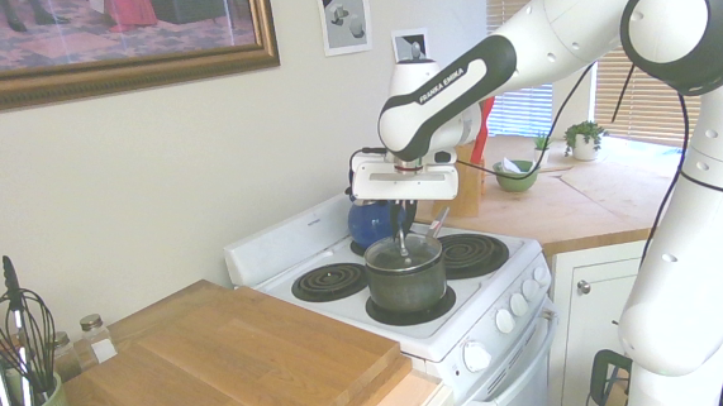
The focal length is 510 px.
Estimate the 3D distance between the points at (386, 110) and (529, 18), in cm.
24.1
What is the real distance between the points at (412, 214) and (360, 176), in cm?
13.1
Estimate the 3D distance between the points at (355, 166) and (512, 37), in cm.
39.3
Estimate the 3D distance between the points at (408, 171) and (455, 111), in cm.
24.1
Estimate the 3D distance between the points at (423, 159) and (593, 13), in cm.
39.5
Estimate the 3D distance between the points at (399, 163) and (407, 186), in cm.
6.0
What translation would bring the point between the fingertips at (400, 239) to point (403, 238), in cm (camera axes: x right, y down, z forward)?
0.5, -0.3, -1.3
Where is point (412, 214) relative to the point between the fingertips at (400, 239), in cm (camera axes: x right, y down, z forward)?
2.2, -4.9, -3.8
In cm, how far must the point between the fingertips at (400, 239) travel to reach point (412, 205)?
8.4
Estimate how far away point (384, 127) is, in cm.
76.5
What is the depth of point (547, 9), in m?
0.61
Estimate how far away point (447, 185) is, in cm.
95.8
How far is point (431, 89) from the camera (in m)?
0.70
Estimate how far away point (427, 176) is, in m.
0.95
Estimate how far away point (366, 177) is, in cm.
93.0
